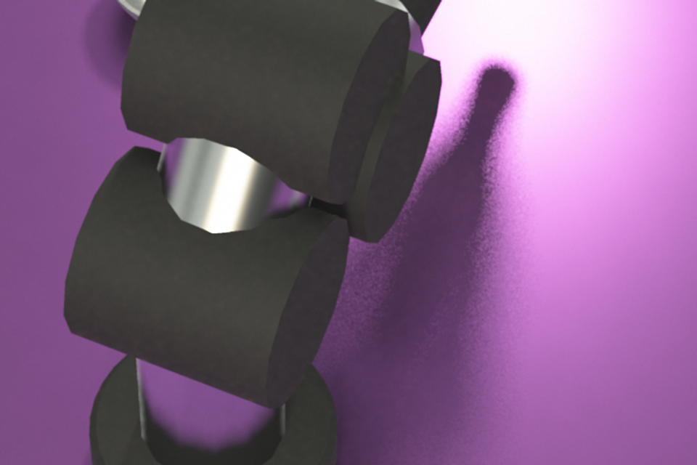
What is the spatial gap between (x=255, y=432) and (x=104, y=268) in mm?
152

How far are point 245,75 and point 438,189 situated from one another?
35.1 centimetres

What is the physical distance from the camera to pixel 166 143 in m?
1.44

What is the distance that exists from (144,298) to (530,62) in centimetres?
44.3

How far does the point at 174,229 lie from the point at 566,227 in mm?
357

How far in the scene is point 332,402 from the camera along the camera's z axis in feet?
5.19

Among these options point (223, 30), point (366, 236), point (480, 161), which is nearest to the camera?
point (223, 30)

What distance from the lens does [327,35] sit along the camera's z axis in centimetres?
138.4

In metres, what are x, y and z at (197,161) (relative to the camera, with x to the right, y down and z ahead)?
(-0.076, -0.035, 1.413)

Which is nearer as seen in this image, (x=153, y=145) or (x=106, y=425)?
(x=106, y=425)

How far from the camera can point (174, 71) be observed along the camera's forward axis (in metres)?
1.40

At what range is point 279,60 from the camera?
4.534 feet

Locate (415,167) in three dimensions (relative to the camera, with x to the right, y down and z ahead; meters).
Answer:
(0.036, -0.035, 1.533)

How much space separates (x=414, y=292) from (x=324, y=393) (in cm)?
11.5

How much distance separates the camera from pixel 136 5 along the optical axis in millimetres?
1789

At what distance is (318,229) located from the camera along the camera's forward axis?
142.1 centimetres

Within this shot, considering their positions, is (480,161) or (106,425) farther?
(480,161)

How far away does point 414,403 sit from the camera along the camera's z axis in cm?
162.1

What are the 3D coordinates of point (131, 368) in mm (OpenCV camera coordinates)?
(-122, 76, 1590)

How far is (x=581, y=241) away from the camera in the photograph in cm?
169.4

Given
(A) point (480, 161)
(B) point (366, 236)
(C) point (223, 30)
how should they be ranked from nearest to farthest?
(C) point (223, 30) < (B) point (366, 236) < (A) point (480, 161)

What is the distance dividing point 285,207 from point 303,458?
0.19m

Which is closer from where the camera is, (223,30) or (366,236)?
(223,30)
